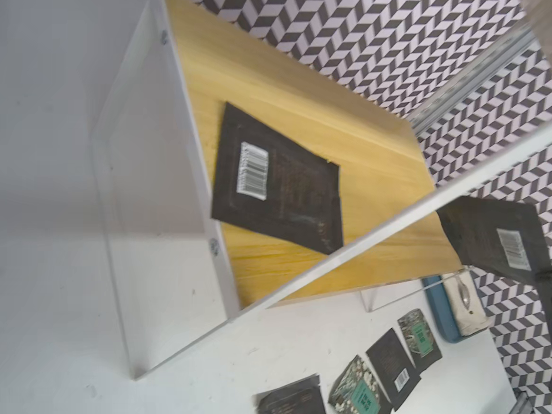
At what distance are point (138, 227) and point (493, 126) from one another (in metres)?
0.787

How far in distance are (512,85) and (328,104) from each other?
2.177ft

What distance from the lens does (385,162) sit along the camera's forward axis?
0.317m

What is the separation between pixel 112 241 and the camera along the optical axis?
1.057 feet

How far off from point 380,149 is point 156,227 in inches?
9.21

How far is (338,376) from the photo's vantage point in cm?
37.6

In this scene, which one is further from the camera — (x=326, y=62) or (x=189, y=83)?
(x=326, y=62)

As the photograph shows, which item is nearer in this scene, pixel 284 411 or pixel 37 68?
pixel 284 411

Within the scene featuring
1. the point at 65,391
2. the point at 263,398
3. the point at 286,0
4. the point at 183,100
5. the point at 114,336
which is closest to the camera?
the point at 183,100

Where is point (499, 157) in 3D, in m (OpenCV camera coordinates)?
(0.067, -0.015, 0.085)

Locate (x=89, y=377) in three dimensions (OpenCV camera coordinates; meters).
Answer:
(-0.133, 0.120, 0.267)

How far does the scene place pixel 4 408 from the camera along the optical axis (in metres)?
0.241

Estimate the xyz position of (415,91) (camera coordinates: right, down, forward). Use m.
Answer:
(0.343, -0.266, 0.754)

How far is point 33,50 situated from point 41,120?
6.7cm

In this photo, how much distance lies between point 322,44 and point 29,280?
0.530 meters

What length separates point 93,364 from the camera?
0.892 ft

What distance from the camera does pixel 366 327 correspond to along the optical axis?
44.1 centimetres

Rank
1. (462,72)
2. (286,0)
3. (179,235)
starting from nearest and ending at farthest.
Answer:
(179,235) → (286,0) → (462,72)

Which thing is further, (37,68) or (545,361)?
(545,361)

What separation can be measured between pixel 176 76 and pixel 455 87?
0.778 metres

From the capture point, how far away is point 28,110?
1.118ft

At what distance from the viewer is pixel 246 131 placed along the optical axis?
0.219 meters

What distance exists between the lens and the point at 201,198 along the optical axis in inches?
7.63
